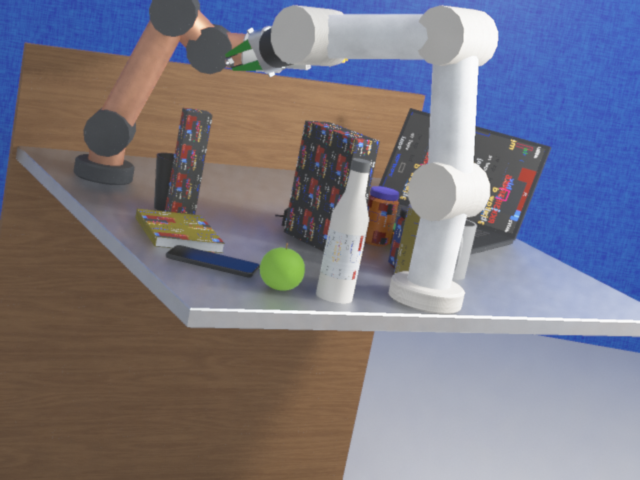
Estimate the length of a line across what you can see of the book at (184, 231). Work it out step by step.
Actual size: about 13.3 cm
Endpoints: (142, 227), (217, 235)
Size in the image = sqrt((217 - 142)^2 + (235 - 227)^2) = 75 px
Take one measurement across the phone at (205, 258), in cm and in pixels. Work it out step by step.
Actual size: about 15.1 cm
Endpoints: (169, 250), (256, 271)
Size in the image = sqrt((256 - 169)^2 + (271 - 250)^2) = 89 px
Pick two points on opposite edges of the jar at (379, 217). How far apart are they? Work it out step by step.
Actual size: about 11.4 cm
Endpoints: (374, 245), (385, 187)
Size in the image = sqrt((385 - 374)^2 + (245 - 187)^2) = 59 px
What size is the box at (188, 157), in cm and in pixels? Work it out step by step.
Actual size: about 19.4 cm
Endpoints: (180, 212), (197, 109)
Size in the image = sqrt((197 - 180)^2 + (212 - 109)^2) = 104 px
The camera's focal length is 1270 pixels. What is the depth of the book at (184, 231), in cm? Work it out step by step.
Distance = focal length * actual size / size in the image = 1270 * 13.3 / 75 = 225.2 cm
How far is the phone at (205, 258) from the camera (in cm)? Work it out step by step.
Distance = focal length * actual size / size in the image = 1270 * 15.1 / 89 = 215.5 cm
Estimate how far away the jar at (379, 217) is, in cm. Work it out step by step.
Distance = focal length * actual size / size in the image = 1270 * 11.4 / 59 = 245.4 cm
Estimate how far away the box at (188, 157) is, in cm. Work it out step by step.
Distance = focal length * actual size / size in the image = 1270 * 19.4 / 104 = 236.9 cm
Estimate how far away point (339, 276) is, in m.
2.042
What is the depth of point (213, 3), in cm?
475.5
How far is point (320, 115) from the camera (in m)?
3.042
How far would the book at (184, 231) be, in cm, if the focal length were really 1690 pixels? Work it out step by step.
Distance = focal length * actual size / size in the image = 1690 * 13.3 / 75 = 299.7 cm
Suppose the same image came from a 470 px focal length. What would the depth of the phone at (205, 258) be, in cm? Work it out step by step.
Distance = focal length * actual size / size in the image = 470 * 15.1 / 89 = 79.7 cm
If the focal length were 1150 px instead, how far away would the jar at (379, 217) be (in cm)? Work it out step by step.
Distance = focal length * actual size / size in the image = 1150 * 11.4 / 59 = 222.2 cm
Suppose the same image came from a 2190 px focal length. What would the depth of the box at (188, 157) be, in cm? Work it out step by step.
Distance = focal length * actual size / size in the image = 2190 * 19.4 / 104 = 408.5 cm
